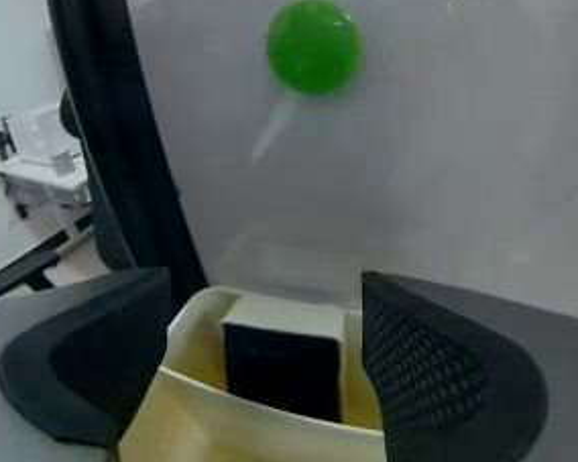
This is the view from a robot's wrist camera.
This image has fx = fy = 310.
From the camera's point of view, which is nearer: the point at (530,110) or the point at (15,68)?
The point at (530,110)
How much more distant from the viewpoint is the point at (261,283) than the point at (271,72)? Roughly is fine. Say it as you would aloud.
Seven centimetres
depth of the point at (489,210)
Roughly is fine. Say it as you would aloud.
Eleven centimetres
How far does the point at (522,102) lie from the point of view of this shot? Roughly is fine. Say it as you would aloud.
Eight centimetres
